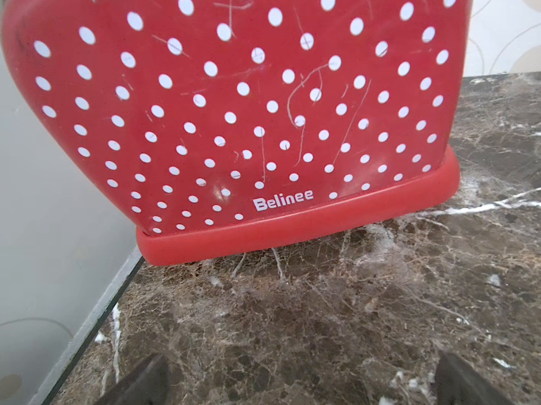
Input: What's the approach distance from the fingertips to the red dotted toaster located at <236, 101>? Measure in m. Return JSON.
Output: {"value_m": 0.089}
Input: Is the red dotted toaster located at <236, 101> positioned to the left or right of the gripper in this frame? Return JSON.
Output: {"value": "left"}
